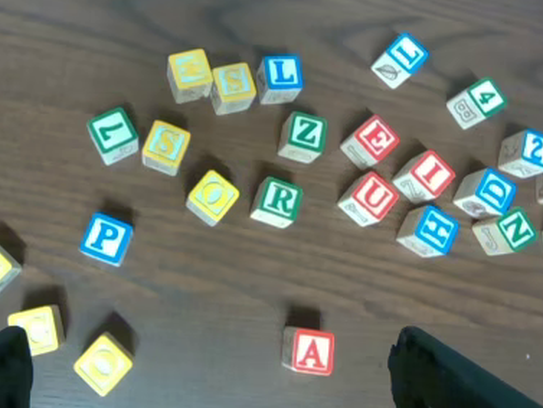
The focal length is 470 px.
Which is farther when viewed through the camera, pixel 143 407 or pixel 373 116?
pixel 373 116

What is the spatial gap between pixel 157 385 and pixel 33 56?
11.24 inches

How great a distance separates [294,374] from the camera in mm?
374

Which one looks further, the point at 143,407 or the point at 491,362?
the point at 491,362

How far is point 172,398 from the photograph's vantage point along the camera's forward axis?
1.138 ft

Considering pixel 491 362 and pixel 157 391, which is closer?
pixel 157 391

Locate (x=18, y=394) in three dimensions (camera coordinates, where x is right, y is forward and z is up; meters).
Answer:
(-0.049, 0.086, -0.037)

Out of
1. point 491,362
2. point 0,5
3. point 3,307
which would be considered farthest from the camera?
point 491,362

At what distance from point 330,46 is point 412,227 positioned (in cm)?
17.9

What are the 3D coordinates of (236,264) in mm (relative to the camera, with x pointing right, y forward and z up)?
(-29, 379, -48)

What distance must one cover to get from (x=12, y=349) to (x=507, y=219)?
40.8 centimetres

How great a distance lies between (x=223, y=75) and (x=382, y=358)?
261 mm

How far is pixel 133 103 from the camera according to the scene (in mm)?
382

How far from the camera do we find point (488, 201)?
411mm

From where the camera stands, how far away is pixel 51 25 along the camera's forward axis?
0.38 metres

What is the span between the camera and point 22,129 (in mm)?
355

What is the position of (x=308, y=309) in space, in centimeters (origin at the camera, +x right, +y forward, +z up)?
(2.9, 38.7, -8.4)

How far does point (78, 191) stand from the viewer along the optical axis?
357mm

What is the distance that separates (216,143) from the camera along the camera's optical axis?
0.39 metres

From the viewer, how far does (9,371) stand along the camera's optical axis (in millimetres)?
82

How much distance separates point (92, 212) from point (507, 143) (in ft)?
1.22

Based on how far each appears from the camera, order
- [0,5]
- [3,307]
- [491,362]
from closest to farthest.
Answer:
[3,307] → [0,5] → [491,362]

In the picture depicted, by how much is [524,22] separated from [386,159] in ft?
0.72
